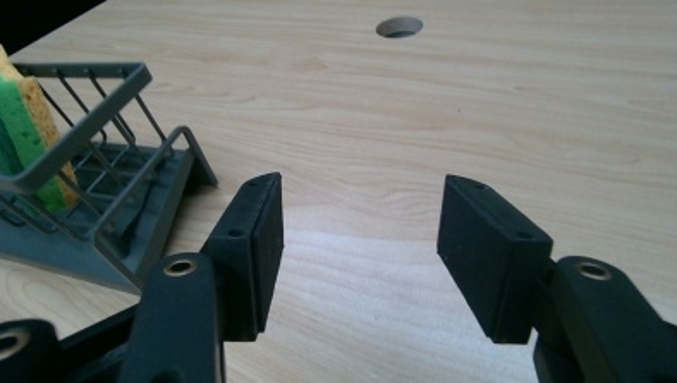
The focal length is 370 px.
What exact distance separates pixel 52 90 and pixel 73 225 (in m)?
0.316

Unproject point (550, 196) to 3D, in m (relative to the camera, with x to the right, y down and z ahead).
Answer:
(0.130, 0.003, 0.230)

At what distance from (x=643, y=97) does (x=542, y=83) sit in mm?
67

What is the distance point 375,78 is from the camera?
0.343 meters

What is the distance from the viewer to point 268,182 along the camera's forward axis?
9.9cm

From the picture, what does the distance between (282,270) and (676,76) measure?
323 millimetres

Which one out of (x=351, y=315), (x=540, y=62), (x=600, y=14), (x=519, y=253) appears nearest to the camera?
(x=519, y=253)

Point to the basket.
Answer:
[129, 205]

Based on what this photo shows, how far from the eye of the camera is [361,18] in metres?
0.431

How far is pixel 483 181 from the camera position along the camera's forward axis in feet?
0.805

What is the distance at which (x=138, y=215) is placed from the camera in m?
0.230

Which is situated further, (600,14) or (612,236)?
(600,14)

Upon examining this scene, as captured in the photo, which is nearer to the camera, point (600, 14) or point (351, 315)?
point (351, 315)

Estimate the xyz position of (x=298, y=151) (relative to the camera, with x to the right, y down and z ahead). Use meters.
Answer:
(-0.032, -0.031, 0.291)

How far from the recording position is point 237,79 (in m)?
0.379

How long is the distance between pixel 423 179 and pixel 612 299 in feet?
0.636

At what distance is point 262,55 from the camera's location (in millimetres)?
405

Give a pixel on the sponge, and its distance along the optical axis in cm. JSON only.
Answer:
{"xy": [0, 114], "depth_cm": 17.6}

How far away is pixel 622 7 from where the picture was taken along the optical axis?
35.9 centimetres
